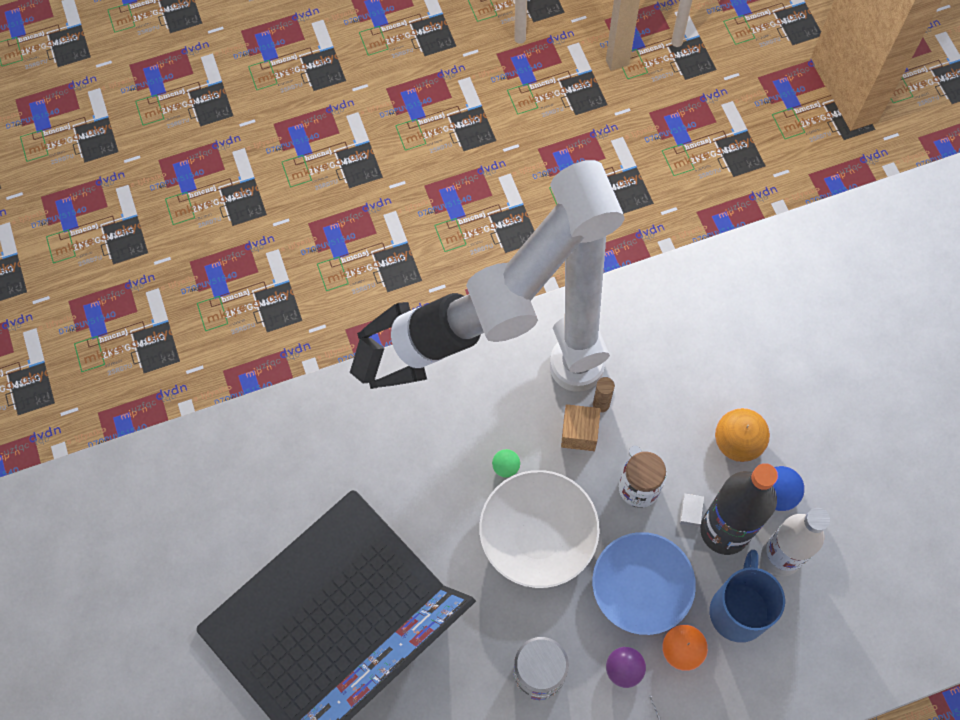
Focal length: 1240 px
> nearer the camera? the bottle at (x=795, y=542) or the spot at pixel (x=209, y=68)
bottle at (x=795, y=542)
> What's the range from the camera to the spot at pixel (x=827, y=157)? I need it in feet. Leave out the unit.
9.5
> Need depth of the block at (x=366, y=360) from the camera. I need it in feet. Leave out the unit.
5.3
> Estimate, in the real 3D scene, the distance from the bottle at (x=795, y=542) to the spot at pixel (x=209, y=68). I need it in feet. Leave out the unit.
6.4
